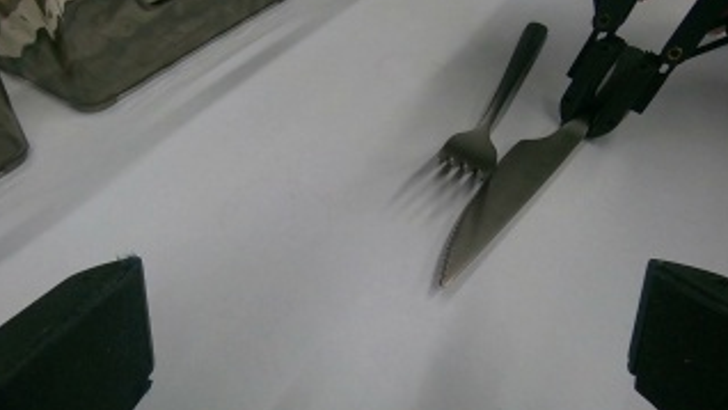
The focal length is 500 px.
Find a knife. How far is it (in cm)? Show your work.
Pixel: (536, 156)
Opposite edges: (487, 178), (521, 209)
Span in pixels = sqrt((521 - 487)**2 + (209 - 178)**2) = 46 px
Physical span ~ 1.9 cm
Distance from the camera = focal length * physical span / span in pixels = 500 * 1.9 / 46 = 20.7 cm
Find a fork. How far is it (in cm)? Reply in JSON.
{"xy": [468, 152], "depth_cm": 21.7}
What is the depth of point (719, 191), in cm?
22.8
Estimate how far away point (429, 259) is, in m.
0.18
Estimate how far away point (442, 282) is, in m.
0.17
